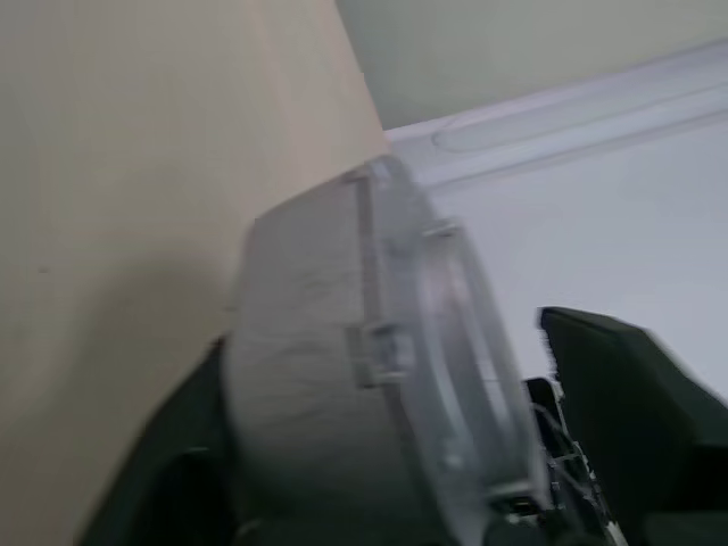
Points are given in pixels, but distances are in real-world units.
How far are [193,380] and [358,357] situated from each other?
3.0 centimetres

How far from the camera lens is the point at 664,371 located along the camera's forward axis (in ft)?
0.229

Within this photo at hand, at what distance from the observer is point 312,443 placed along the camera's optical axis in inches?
2.53

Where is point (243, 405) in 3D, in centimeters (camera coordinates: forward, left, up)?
(6.7, 1.8, -2.0)

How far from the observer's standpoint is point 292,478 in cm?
6.5

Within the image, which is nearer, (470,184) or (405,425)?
(405,425)

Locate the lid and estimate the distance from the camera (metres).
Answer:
[455,340], 0.076 metres

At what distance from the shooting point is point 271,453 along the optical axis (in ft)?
0.215

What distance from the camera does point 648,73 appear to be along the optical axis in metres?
0.911

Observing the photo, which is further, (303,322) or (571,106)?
(571,106)

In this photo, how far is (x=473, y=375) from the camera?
0.074m

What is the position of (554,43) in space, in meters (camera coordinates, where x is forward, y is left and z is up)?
(0.876, -0.376, 0.456)

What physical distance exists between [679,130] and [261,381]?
1.094 meters

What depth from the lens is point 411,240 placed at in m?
0.081

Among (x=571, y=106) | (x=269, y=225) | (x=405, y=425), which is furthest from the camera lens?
(x=571, y=106)

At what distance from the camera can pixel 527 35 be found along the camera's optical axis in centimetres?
86.1
